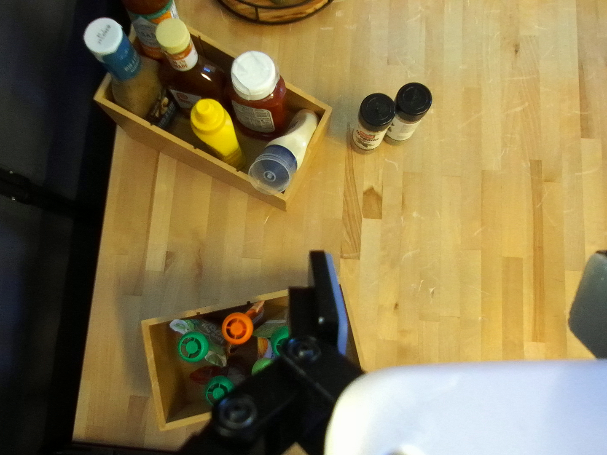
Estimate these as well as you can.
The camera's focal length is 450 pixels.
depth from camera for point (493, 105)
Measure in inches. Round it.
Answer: 27 in.
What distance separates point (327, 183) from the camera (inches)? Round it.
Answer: 26 in.
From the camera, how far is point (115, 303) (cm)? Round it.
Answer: 62 cm.
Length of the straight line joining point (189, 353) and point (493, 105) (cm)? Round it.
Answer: 56 cm.
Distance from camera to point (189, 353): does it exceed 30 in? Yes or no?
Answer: No.
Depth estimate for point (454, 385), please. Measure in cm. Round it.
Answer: 8 cm.
